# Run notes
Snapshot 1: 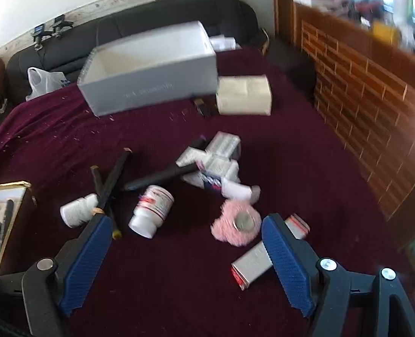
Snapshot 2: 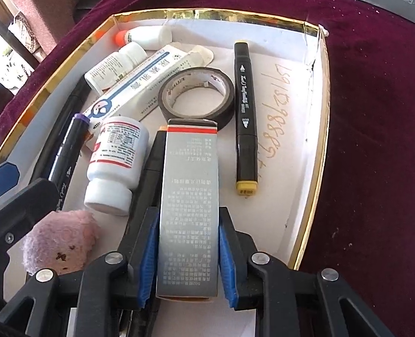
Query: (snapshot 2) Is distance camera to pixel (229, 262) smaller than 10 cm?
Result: yes
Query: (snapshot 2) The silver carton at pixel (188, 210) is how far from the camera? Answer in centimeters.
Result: In camera coordinates, the silver carton at pixel (188, 210) has a depth of 11 cm.
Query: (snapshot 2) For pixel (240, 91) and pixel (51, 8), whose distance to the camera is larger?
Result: Seen from the camera, of pixel (240, 91) and pixel (51, 8) the further one is pixel (51, 8).
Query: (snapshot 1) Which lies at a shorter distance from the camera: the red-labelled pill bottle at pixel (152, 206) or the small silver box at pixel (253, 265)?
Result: Depth-wise, of the red-labelled pill bottle at pixel (152, 206) and the small silver box at pixel (253, 265), the nearer is the small silver box.
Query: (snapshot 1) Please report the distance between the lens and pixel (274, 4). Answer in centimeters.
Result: Seen from the camera, pixel (274, 4) lies at a depth of 127 cm.
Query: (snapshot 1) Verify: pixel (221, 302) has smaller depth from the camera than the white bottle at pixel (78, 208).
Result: yes
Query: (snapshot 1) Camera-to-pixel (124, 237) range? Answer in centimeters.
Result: The camera is separated from pixel (124, 237) by 28 cm.
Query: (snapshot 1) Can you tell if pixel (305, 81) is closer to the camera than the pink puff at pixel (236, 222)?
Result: no
